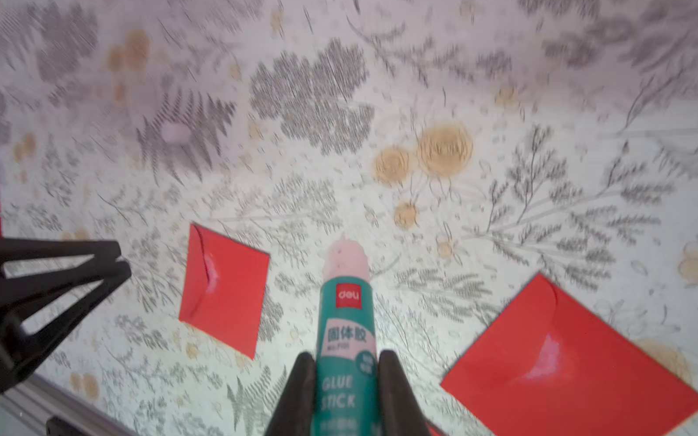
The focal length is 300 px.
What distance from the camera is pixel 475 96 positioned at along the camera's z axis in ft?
0.698

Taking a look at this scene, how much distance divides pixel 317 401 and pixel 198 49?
1.135ft

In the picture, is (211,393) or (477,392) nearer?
(477,392)

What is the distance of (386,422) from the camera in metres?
0.072

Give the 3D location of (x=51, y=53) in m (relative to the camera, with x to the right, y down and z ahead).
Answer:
(-0.430, -0.221, 0.407)

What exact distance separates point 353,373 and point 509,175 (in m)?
0.185

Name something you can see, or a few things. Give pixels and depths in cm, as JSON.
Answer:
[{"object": "glue stick", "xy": [344, 305], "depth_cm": 9.6}]

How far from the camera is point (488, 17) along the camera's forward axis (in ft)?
0.670

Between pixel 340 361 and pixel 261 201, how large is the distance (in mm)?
234

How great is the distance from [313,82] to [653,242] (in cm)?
26.5

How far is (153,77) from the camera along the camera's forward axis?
0.335 m

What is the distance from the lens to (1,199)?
1.647 ft

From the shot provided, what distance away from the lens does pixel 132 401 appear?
0.412 metres

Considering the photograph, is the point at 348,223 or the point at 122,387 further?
the point at 122,387

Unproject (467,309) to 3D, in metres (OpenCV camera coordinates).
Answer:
(0.091, 0.065, 0.232)

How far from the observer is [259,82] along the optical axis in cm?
28.1

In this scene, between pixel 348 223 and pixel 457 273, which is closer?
pixel 457 273

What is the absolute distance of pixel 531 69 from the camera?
0.198 m
